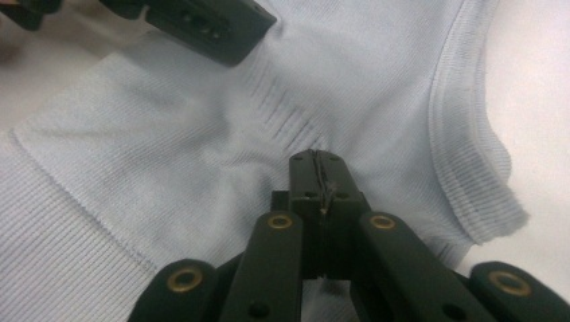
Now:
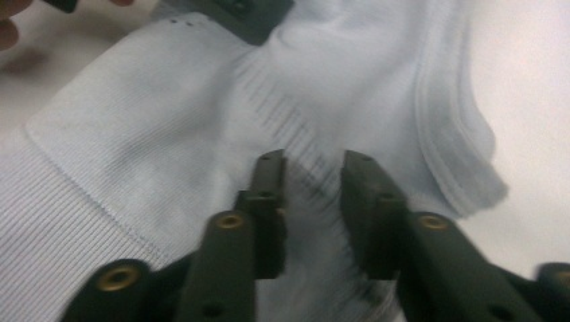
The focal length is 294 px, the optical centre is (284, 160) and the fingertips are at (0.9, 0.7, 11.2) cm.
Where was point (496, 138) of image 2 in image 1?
[511, 159]
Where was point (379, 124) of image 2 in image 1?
[391, 140]
